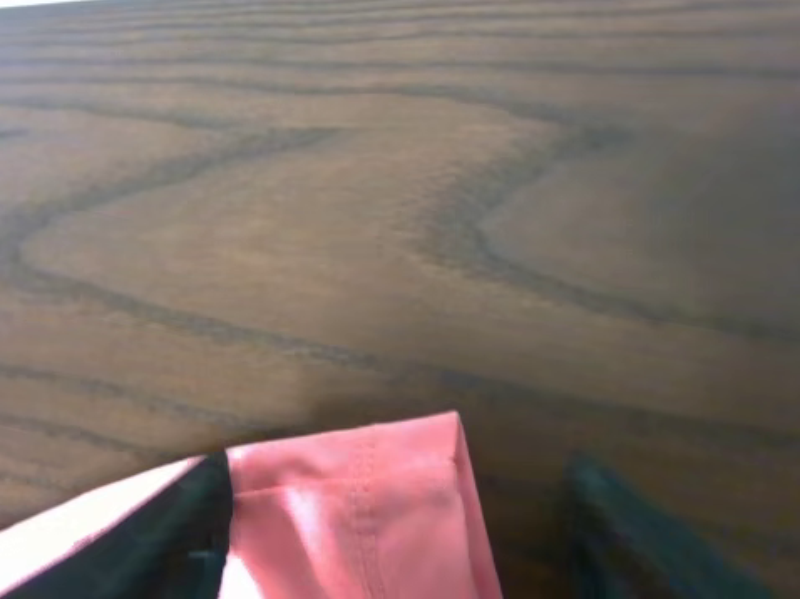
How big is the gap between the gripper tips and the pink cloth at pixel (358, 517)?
Around 0.3 inches, I'd say.
